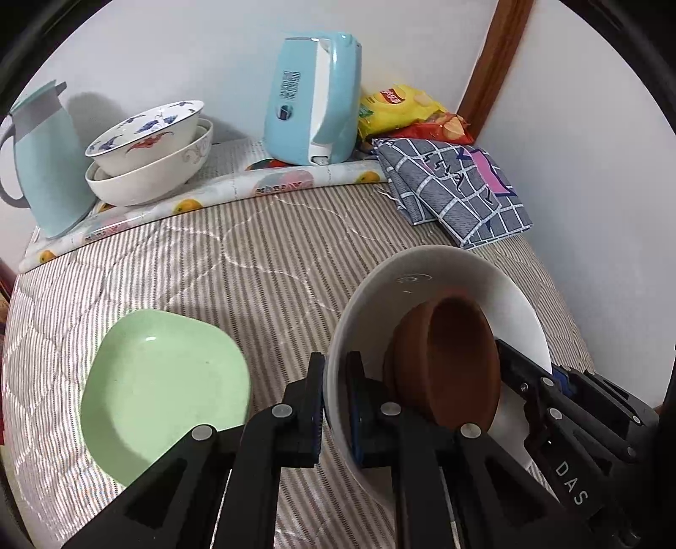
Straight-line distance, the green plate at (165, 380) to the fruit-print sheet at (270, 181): twenty-five centimetres.
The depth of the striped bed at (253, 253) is twenty-six centimetres.
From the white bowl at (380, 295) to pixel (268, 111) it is thirty-five centimetres.
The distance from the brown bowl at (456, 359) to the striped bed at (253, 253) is twenty-two centimetres.
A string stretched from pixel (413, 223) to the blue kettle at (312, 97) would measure twenty-one centimetres.
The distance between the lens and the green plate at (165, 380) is seventeen centimetres.
